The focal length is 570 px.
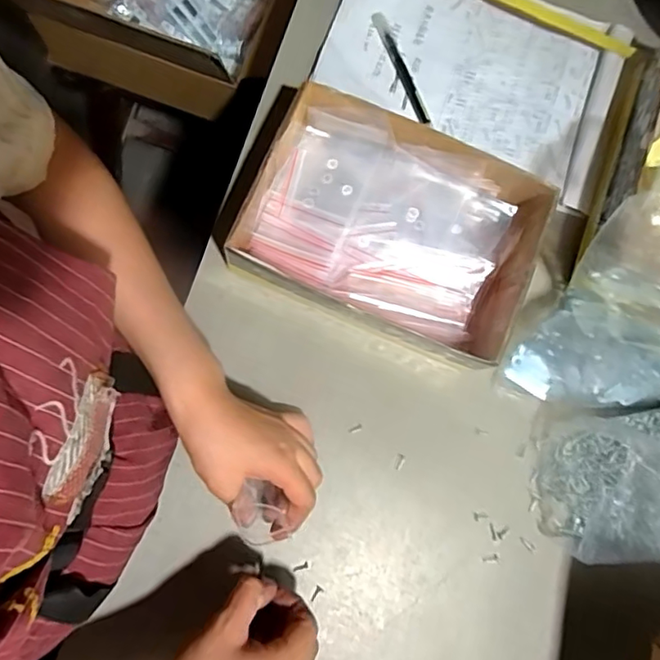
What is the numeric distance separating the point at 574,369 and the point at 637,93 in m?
0.278

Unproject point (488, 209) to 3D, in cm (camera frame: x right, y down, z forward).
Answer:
(15.0, -11.4, 54.5)

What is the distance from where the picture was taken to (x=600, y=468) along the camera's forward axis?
539 millimetres

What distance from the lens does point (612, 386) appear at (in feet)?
1.799

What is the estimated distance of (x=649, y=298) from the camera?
1.720ft

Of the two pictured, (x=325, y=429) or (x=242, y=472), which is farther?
(x=325, y=429)

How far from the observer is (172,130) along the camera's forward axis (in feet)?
3.949

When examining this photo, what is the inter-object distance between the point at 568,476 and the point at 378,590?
0.659 ft

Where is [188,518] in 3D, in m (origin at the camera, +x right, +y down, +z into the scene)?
(-0.124, 0.164, 0.500)

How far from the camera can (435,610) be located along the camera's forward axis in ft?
1.694

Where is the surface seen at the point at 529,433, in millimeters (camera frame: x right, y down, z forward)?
(185, 95, 551)

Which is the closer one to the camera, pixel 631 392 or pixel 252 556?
pixel 252 556

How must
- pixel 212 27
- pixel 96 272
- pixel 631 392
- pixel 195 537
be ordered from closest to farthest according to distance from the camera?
pixel 96 272 < pixel 195 537 < pixel 631 392 < pixel 212 27

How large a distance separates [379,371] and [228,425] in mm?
169

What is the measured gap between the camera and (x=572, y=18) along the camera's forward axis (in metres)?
0.582

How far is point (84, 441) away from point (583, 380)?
442 mm

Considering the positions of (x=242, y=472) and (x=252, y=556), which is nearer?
(x=242, y=472)

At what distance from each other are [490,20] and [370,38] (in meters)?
0.130

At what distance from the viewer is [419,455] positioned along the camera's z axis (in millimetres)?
533

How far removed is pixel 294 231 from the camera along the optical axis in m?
0.525

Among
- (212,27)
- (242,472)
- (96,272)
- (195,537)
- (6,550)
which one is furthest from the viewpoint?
(212,27)

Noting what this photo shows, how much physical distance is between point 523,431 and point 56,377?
424 millimetres

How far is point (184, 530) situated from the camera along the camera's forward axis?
0.498 meters
